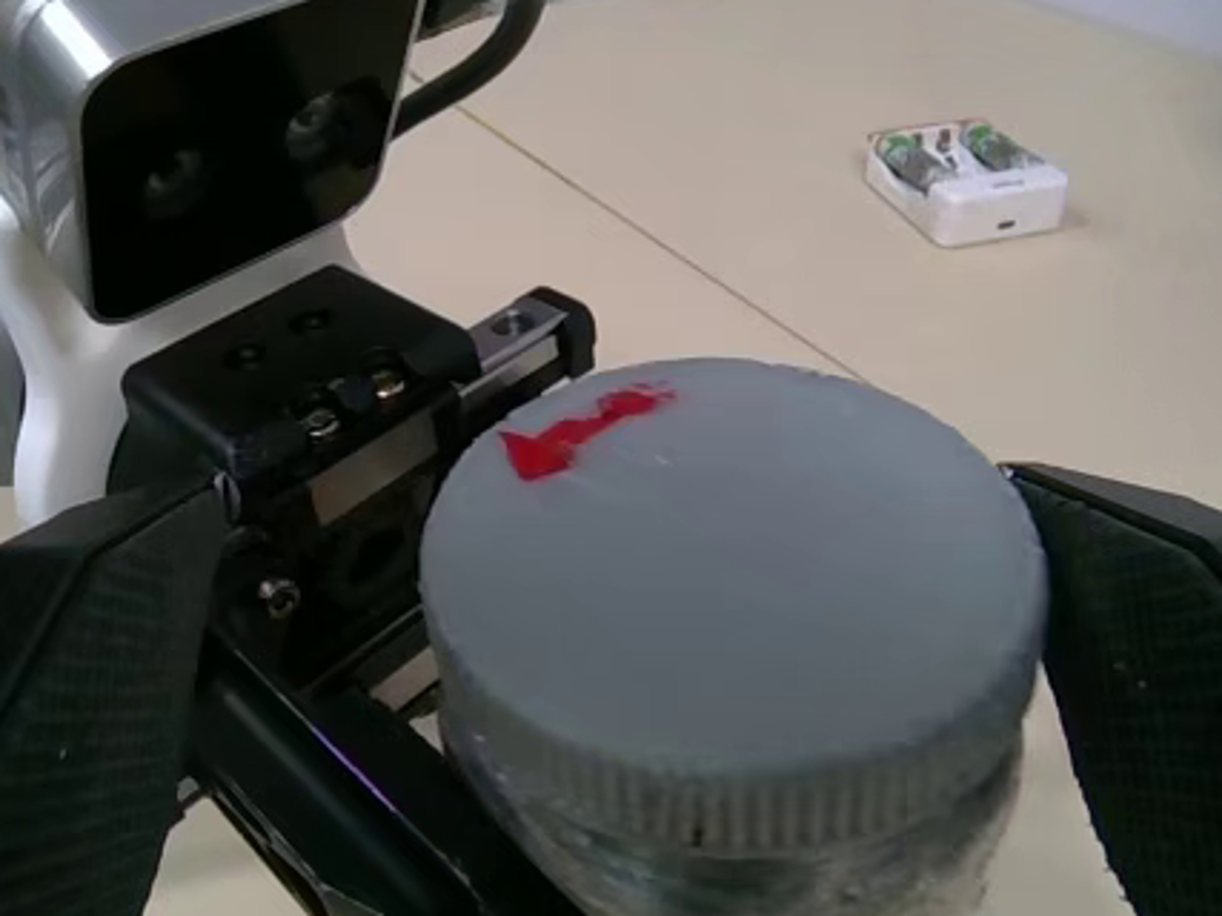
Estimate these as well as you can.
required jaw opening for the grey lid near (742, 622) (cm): 4.6
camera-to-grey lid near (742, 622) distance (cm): 8.1
